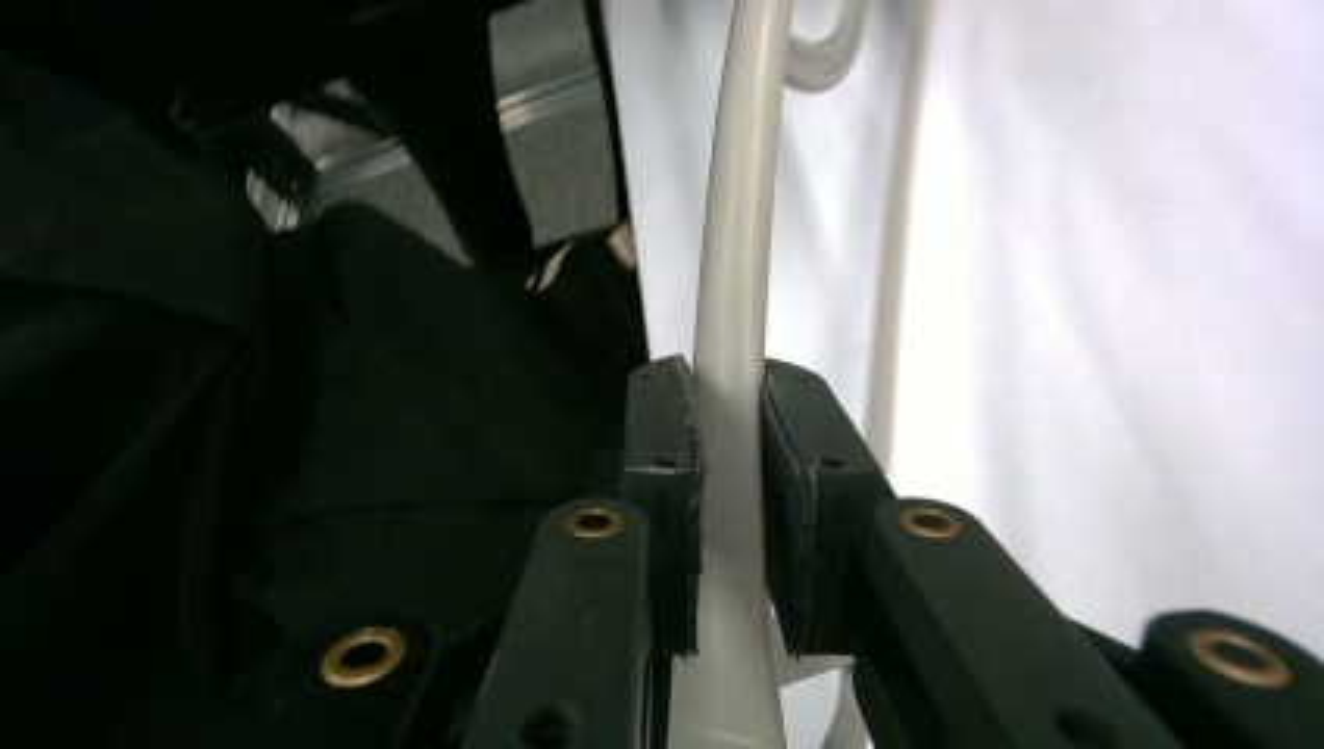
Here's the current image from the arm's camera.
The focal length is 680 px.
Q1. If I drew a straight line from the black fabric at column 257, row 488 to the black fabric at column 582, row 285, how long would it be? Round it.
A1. 0.20 m

